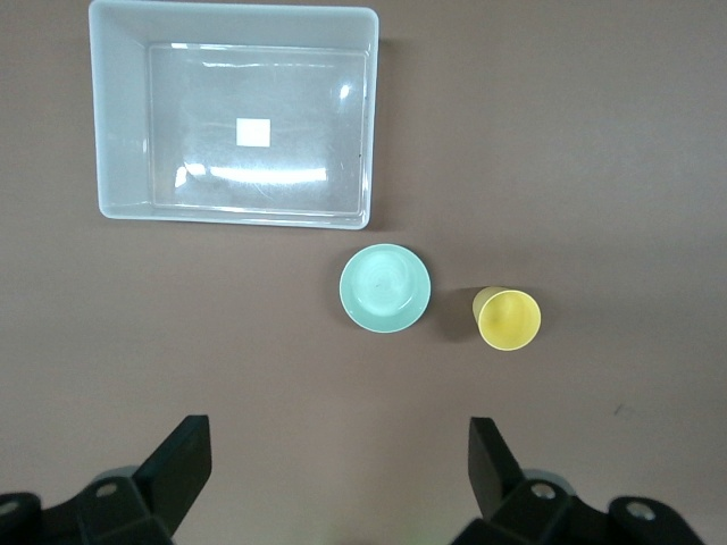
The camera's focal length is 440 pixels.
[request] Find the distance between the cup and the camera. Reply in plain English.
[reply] Somewhere near 60.2 cm.
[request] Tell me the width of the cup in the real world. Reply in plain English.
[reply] Around 8.6 cm, I'd say.
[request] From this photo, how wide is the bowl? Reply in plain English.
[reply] Best guess: 12.6 cm.
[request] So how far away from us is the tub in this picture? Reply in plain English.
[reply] Somewhere near 54.9 cm.
